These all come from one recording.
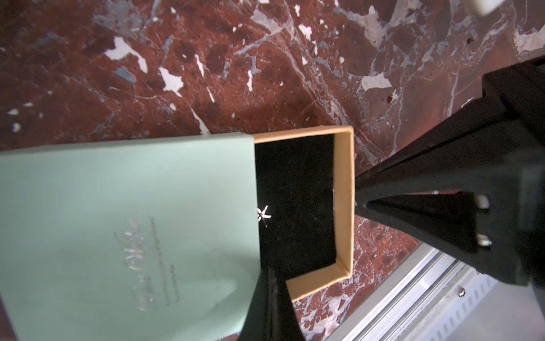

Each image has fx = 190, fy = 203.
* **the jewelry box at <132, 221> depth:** 7.1 centimeters.
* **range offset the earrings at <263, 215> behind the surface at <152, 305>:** 3.2 centimeters.
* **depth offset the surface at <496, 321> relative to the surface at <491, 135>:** 19.6 centimeters.
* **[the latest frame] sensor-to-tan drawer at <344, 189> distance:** 11.2 centimeters.
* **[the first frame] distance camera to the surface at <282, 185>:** 11.0 centimeters.
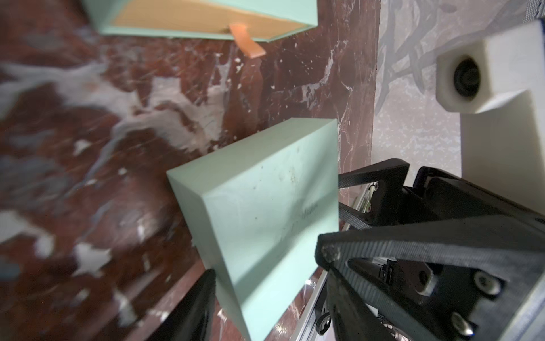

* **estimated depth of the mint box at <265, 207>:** 8.5 centimeters.
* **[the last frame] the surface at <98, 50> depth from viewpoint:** 6.3 centimeters.
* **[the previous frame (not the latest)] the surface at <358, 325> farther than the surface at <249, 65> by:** 7.1 centimeters.
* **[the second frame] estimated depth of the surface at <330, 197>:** 13.1 centimeters.
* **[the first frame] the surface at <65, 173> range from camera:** 6.4 centimeters.
